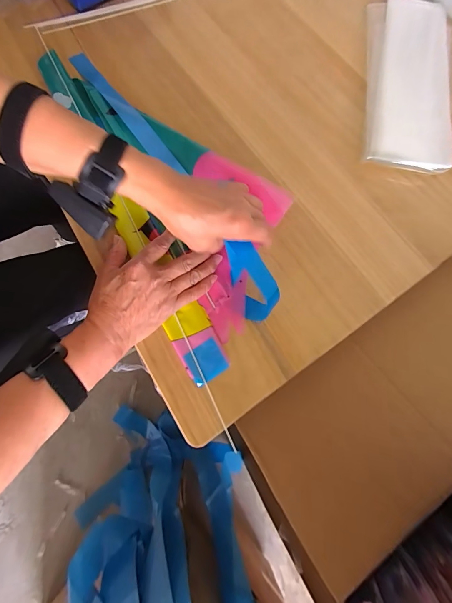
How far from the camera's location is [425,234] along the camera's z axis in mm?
442

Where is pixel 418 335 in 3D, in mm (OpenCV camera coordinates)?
(255, 33, 467)

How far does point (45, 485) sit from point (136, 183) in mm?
823

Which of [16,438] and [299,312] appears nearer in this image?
[16,438]

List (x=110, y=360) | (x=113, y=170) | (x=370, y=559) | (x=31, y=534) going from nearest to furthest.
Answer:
(x=113, y=170) < (x=110, y=360) < (x=370, y=559) < (x=31, y=534)

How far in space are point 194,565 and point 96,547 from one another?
15.6cm

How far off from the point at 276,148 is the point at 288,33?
0.818 ft

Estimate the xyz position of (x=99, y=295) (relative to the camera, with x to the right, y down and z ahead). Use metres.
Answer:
(-0.137, -0.012, 0.332)

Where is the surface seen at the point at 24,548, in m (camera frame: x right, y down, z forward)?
(-0.443, 0.510, 0.784)

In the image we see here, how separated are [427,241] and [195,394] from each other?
0.36 m

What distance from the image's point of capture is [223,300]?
38.9 centimetres

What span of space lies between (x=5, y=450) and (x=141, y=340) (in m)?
0.15

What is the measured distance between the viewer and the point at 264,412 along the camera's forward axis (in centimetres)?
44.1

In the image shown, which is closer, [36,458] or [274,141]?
[274,141]

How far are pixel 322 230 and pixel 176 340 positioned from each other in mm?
238

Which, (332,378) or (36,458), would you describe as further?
(36,458)

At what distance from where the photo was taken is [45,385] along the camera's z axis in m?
0.29

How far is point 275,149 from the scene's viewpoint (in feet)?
1.43

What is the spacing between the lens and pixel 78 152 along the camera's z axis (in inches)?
9.75

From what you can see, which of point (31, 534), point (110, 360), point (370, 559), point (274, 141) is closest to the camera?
point (110, 360)

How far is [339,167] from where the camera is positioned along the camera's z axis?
1.437 feet

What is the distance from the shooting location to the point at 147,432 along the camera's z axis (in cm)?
84.1

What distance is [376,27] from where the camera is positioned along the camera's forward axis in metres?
0.49
